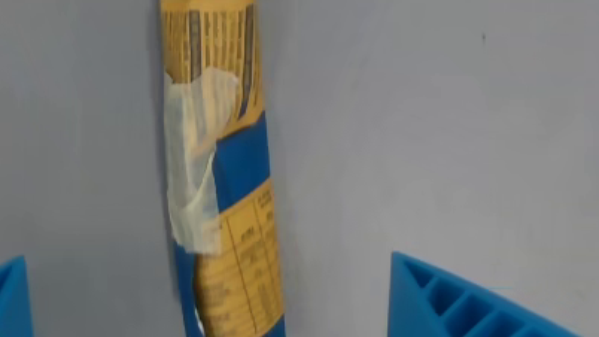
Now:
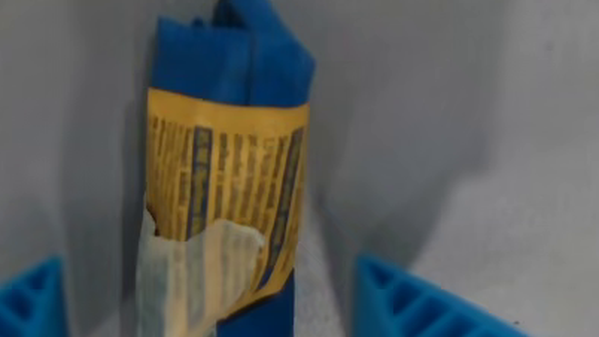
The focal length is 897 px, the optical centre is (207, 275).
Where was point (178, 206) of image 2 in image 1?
[184, 62]
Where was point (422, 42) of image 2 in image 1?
out of view
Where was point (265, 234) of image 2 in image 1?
[239, 76]
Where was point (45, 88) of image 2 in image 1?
[95, 7]
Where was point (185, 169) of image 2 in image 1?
[186, 38]
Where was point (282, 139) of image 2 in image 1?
[240, 12]
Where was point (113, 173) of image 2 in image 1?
[143, 59]
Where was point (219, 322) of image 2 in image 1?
[217, 141]
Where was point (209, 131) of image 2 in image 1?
[197, 12]
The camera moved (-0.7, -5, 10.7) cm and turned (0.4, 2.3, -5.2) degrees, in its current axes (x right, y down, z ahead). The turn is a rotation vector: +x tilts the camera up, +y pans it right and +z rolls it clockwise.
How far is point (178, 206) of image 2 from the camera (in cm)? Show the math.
Same point in image 1: (184, 62)
Lens distortion: small
Corrected for the turn = (184, 62) rotated by (-0.4, -2.3, 5.2) degrees = (167, 65)
Shift in y = 65 - 206 = -141 px
Pixels from centre = 65 - 275 = -210 px
Depth = (focal length * move down - pixels from centre * move ahead) / shift = (897 * (-5) - (-210) * 10.7) / (-141) = (-4485 - (-2247)) / (-141) = -2238 / (-141) = 15.9 cm
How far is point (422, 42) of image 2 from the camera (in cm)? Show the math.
Same point in image 1: out of view, so can't triangulate
Depth ≈ 18.1 cm
